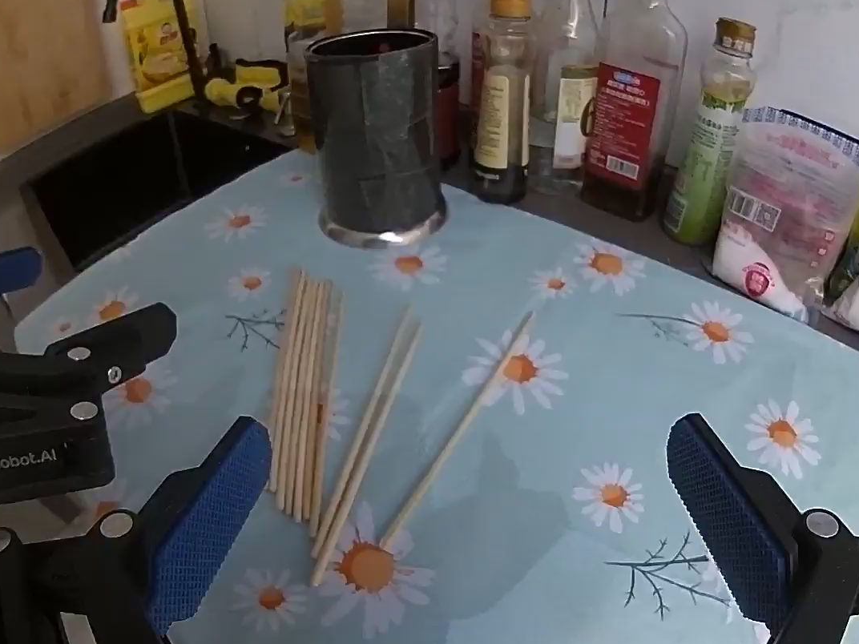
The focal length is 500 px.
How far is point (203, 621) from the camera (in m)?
0.176
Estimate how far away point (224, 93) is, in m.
0.687
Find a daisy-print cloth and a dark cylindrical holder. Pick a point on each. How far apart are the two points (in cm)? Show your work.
Daisy-print cloth: at (550, 623), depth ≈ 18.9 cm
Dark cylindrical holder: at (373, 84), depth ≈ 32.8 cm
Offset in the image plane ≈ 31.9 cm
Depth offset = 32.8 − 18.9 = 13.9 cm
Distance = √(offset in the image plane² + depth offset²) = √(31.9² + 13.9²) = 34.8 cm
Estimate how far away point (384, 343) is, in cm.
32.8
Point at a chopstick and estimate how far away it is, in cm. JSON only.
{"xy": [421, 489], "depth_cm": 24.4}
